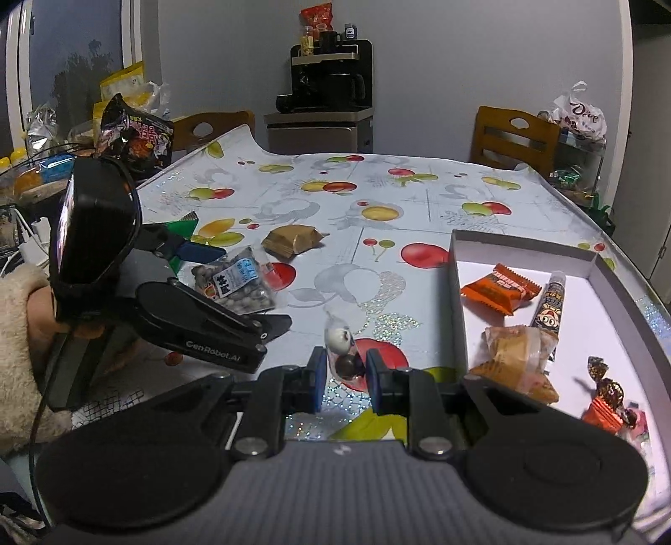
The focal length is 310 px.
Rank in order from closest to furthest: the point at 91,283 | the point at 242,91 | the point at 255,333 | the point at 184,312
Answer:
the point at 91,283 < the point at 184,312 < the point at 255,333 < the point at 242,91

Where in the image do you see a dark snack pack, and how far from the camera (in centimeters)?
[134, 134], 53.5 centimeters

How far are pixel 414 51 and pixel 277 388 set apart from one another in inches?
62.04

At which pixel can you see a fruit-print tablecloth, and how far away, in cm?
(378, 189), 53.9 cm

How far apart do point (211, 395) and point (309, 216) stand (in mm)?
395

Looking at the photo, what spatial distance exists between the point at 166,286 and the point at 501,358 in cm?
21.7

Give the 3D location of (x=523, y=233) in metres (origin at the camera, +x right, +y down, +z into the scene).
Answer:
(0.263, -0.067, 0.394)

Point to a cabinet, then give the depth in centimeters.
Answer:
[325,92], 126.3 centimeters

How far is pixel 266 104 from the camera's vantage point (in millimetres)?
1497

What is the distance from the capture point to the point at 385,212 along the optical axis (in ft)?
1.486

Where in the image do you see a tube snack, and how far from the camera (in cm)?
[550,310], 23.4 cm

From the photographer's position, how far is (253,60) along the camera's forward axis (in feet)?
4.485

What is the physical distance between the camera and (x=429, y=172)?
0.627 m

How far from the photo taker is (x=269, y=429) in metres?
0.063

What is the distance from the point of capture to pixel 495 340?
19.2 centimetres

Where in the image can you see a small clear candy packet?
(341,336)

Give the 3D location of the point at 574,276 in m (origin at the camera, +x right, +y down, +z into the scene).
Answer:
(0.278, -0.004, 0.298)

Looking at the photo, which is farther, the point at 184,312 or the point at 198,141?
the point at 198,141

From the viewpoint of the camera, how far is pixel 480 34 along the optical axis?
0.993 metres

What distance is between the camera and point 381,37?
1.148 m

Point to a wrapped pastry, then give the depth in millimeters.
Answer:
(516, 356), 166 millimeters

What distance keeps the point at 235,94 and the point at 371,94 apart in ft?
2.439

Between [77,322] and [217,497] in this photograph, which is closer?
[217,497]
